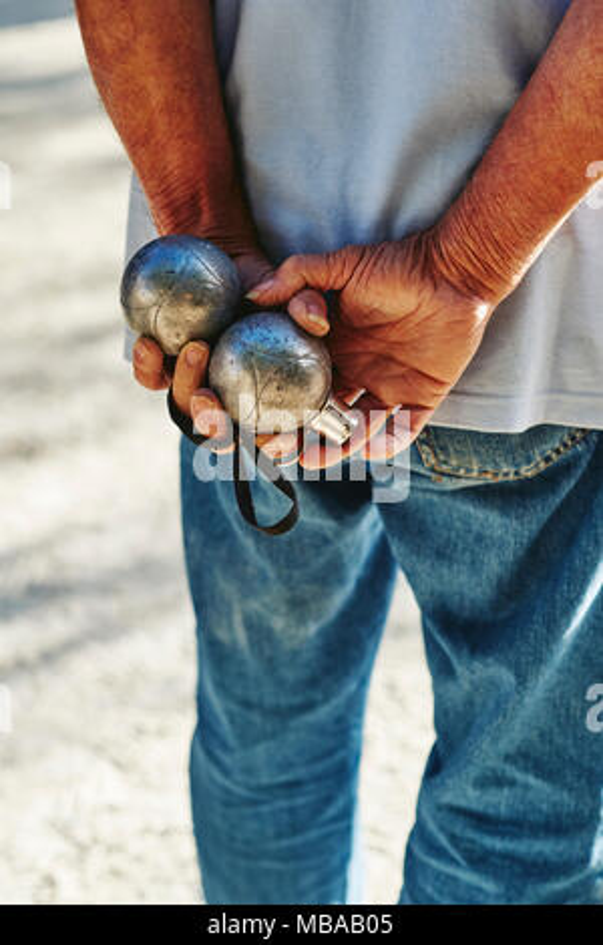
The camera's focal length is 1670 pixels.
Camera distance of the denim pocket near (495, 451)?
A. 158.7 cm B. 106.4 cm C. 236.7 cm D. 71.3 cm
B
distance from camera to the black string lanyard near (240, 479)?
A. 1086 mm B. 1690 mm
A
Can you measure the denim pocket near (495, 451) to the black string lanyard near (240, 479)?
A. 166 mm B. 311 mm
A
